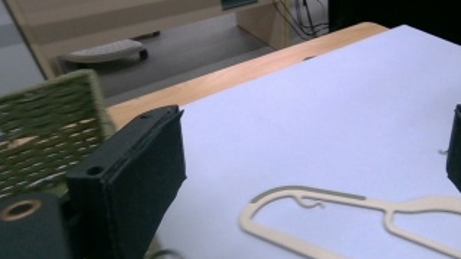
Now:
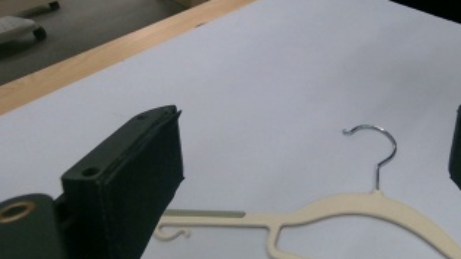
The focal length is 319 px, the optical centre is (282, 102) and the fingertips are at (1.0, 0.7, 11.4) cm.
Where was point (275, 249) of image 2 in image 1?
[392, 226]
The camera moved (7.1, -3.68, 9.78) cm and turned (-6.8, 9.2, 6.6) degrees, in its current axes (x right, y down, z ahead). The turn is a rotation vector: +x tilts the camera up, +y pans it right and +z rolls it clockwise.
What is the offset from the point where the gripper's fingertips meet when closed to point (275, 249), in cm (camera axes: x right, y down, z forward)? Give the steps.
In image 1: (392, 226)
Lens distortion: small
Corrected for the turn = (392, 226) rotated by (6.8, -9.2, -6.6) degrees = (345, 171)
Disparity in y = 171 - 249 = -78 px
Pixels from centre = 171 - 102 = 69 px
Depth = (focal length × move down - pixels from centre × move ahead) / disparity = (319 × (-3.68) - 69 × 9.78) / (-78) = (-1173.92 - 674.82) / (-78) = -1848.74 / (-78) = 23.7 cm
Right of the camera = (x - centre x) × depth / focal length = (275 - 282) × 23.7 / 319 = -0.5 cm
Down from the camera = (y - centre y) × depth / focal length = (249 - 102) × 23.7 / 319 = 10.9 cm
Offset = (right, down, depth) - fingertips = (-0.5, 10.9, 23.7) - (1.0, 0.7, 11.4) = (-1.5, 10.2, 12.3) cm
Between the fingers? no
